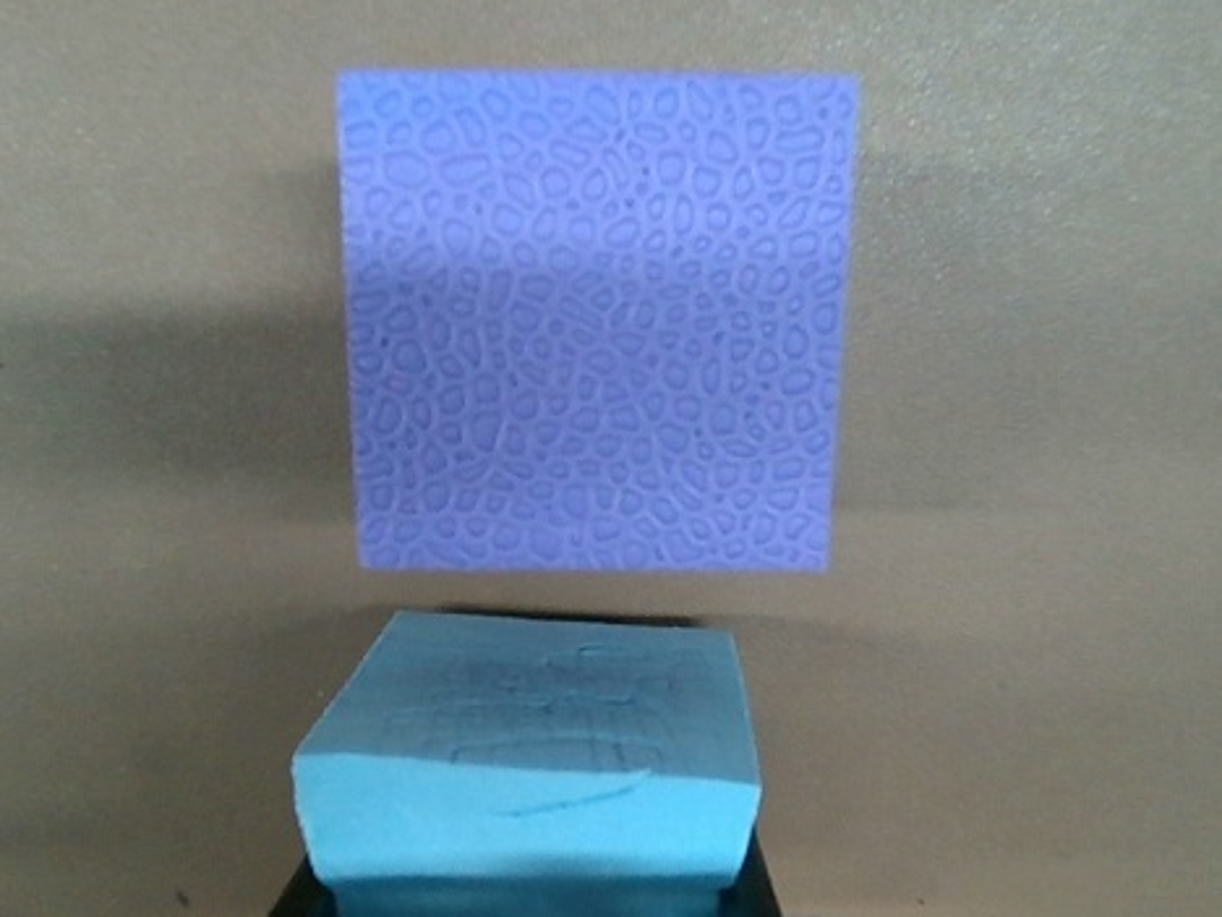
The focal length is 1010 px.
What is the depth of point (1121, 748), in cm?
19.7
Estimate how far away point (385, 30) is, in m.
0.162
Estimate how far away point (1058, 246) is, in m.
0.172
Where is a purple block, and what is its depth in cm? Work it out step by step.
Location: (596, 259)
Edges: (348, 320), (842, 320)
Size in pixels = 842 - 348 = 494 px
True size ~ 5.7 cm
Distance from the camera = focal length * true size / size in pixels = 1010 * 5.7 / 494 = 11.7 cm
